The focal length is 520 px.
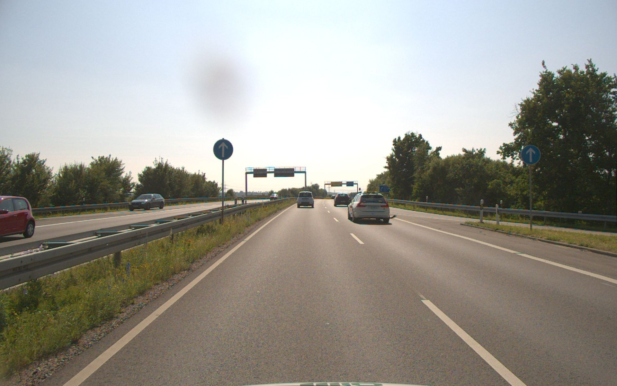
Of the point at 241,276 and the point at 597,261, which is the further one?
the point at 597,261

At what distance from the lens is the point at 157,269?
8.97m

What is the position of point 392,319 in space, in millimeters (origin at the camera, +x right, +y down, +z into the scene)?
(936, 1469, 6175)

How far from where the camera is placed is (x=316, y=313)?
21.5 ft

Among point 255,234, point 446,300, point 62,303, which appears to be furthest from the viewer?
point 255,234

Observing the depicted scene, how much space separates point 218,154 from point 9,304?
14.0m

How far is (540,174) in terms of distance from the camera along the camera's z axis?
34.6 metres

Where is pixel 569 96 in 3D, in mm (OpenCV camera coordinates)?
(15688, -5407, 31752)

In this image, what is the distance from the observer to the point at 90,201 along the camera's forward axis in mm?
52939

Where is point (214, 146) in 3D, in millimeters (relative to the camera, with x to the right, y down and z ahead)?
(-3770, -1562, 19746)

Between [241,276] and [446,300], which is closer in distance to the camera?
[446,300]

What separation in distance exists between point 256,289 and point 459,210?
1501 inches

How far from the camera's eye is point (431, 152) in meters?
58.6

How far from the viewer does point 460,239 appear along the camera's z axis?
16.8 metres

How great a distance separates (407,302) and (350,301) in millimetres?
802

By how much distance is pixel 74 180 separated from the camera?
2063 inches

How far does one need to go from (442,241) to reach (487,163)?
1154 inches

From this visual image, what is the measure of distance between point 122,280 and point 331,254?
215 inches

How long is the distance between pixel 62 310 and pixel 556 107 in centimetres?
3354

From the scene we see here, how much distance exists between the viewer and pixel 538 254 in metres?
13.1

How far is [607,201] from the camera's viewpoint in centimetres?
3134

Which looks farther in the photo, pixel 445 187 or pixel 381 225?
pixel 445 187

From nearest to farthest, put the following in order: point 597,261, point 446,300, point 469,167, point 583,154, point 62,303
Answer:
1. point 62,303
2. point 446,300
3. point 597,261
4. point 583,154
5. point 469,167
